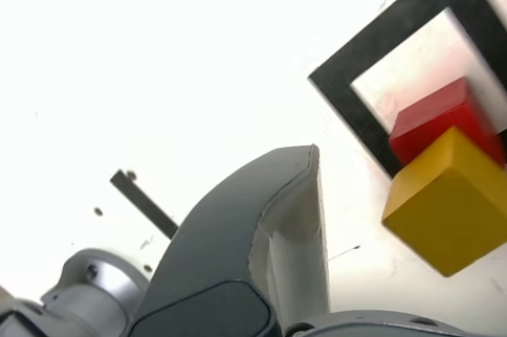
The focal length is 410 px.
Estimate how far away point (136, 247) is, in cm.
36.2
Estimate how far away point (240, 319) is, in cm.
6.7
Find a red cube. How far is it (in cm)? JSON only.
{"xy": [452, 106], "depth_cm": 18.4}
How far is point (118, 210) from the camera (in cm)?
34.3
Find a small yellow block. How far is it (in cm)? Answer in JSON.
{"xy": [452, 208], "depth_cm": 15.7}
